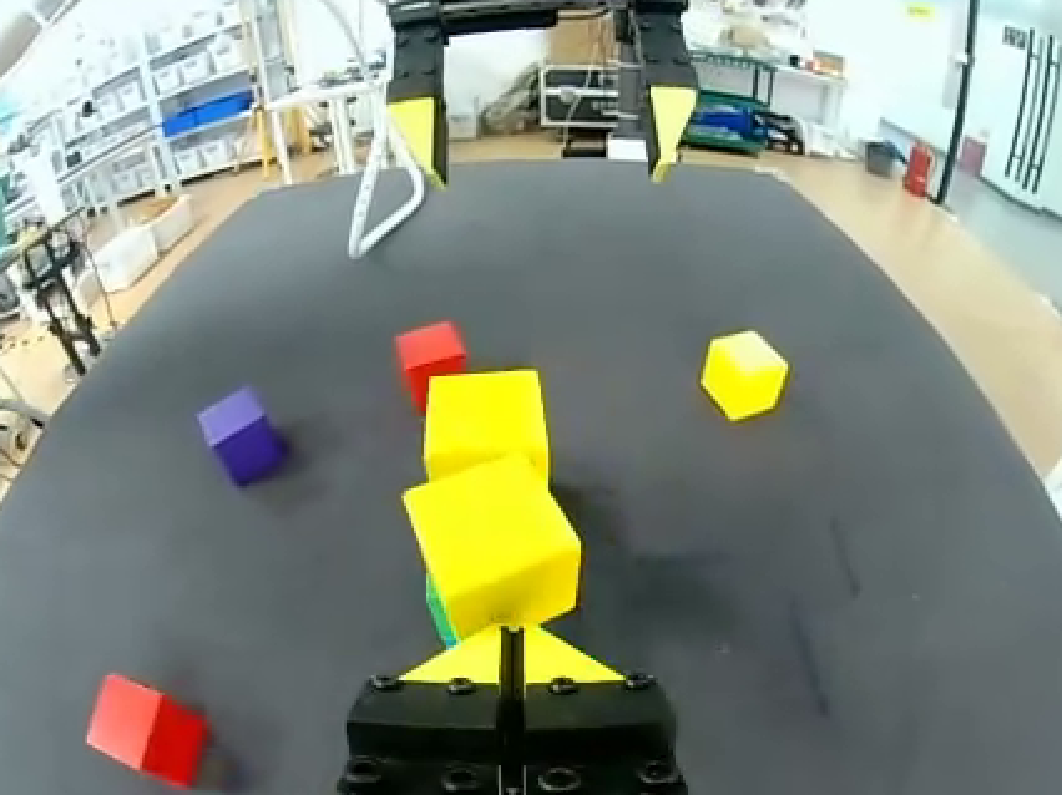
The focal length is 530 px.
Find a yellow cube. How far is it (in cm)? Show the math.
Location: (502, 549)
Edge pixels: (428, 573), (567, 522)
Span in pixels = √((567 - 428)² + (573 - 522)²) = 148 px
Actual span ≈ 3.0 cm
Distance from the camera = focal length × actual span / span in pixels = 530 × 3.0 / 148 = 10.7 cm
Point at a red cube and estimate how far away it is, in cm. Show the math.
Location: (430, 350)
Edge pixels: (403, 376), (465, 356)
Span in pixels = √((465 - 403)² + (376 - 356)²) = 65 px
Actual span ≈ 3.1 cm
Distance from the camera = focal length × actual span / span in pixels = 530 × 3.1 / 65 = 25.3 cm
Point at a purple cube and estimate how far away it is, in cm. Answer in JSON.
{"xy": [235, 424], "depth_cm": 21.9}
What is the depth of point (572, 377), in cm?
28.2
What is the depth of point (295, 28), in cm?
282.5
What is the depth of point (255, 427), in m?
0.223
